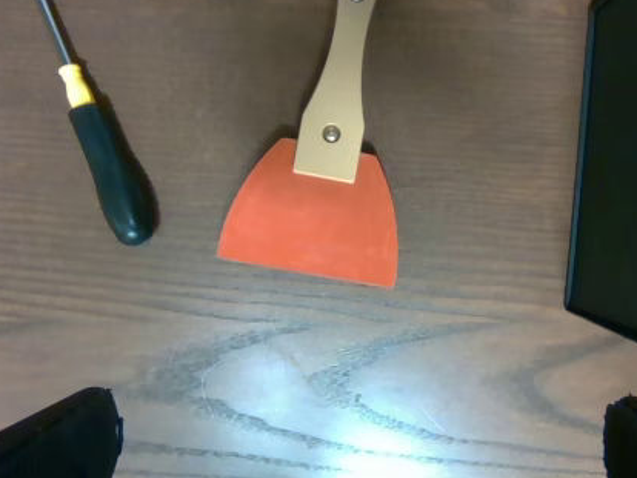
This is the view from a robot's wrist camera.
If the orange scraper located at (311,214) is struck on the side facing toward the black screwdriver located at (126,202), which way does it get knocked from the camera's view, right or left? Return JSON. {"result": "right"}
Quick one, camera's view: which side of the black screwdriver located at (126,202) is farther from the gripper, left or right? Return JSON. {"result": "left"}
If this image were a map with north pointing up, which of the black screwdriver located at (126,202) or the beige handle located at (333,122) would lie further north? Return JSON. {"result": "the beige handle"}
